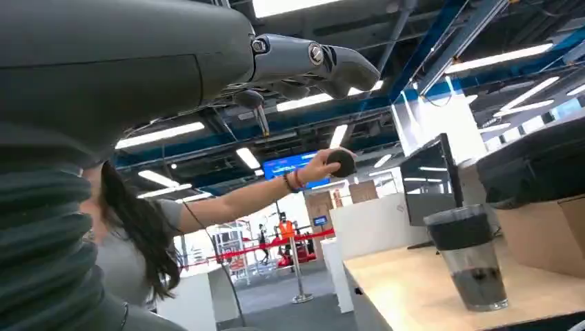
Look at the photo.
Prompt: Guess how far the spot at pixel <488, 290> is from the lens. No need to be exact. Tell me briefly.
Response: Somewhere near 42 cm.

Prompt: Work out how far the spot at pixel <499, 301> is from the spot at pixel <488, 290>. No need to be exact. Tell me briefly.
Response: Around 2 cm.

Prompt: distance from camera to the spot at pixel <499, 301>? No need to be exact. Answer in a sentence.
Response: It's roughly 41 cm from the lens.

